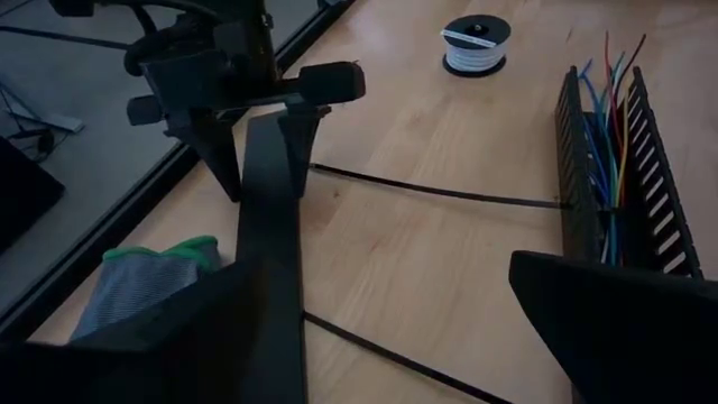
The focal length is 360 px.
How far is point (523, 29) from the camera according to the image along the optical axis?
1.387ft

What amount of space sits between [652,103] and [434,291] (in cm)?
26.7

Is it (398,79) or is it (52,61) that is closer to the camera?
(398,79)

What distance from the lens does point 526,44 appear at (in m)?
0.41

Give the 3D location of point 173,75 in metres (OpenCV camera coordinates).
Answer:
(-0.122, -0.084, 0.235)

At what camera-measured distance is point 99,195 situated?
1.63 metres

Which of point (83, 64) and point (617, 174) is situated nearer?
point (617, 174)

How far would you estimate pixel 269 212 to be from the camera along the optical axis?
1.009 feet

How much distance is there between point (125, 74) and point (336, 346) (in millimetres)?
2751

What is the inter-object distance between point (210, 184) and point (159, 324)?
1.020ft

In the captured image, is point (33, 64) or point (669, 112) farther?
point (33, 64)

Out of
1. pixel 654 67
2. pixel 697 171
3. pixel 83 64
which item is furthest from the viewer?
pixel 83 64

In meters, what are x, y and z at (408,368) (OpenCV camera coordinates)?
(0.029, 0.099, 0.220)

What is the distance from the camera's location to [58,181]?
175.1cm

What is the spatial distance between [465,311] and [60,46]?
12.207 ft

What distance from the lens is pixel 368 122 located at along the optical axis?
0.37 meters

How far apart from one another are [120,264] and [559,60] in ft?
1.44

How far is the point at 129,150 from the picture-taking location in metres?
1.81

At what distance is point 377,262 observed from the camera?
0.27 m

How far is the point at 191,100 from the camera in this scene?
0.26 m

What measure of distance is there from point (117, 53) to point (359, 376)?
3.12m

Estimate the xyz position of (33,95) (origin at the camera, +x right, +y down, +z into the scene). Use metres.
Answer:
(-2.145, -0.714, 2.351)

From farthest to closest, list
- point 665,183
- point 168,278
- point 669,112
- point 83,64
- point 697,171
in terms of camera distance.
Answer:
point 83,64, point 669,112, point 697,171, point 168,278, point 665,183
